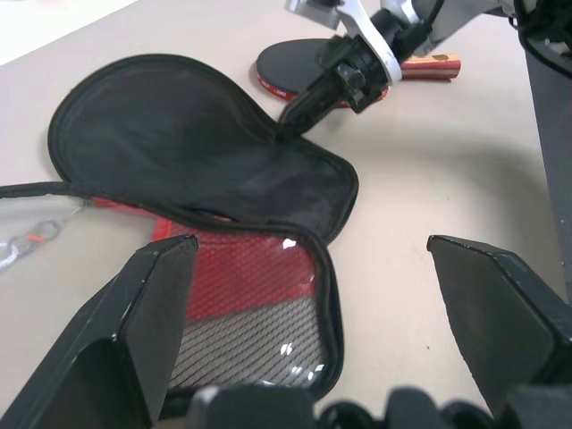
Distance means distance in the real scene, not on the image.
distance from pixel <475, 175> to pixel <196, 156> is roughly 25 cm
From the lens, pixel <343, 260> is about 26 cm away.
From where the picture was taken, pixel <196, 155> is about 30 cm away.
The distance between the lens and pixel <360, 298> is 24 cm.
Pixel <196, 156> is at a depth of 30 cm.
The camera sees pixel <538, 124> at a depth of 38 cm.
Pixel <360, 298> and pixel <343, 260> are 3 cm apart.
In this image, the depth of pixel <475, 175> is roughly 32 cm.
